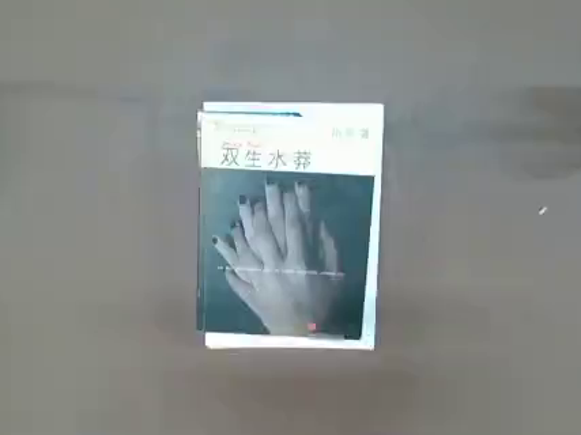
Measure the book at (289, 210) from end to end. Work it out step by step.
True size: about 23.5 cm
Edge pixels: (288, 346), (290, 103)
Size in pixels = sqrt((290 - 288)^2 + (346 - 103)^2) = 243 px
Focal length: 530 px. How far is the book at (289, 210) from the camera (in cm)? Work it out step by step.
Distance from the camera = focal length * true size / size in pixels = 530 * 23.5 / 243 = 51.3 cm
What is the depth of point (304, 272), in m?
0.50
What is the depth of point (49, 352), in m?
0.59
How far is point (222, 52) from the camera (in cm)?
53.0
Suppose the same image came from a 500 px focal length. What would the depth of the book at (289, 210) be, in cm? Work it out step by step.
Distance from the camera = focal length * true size / size in pixels = 500 * 23.5 / 243 = 48.4 cm
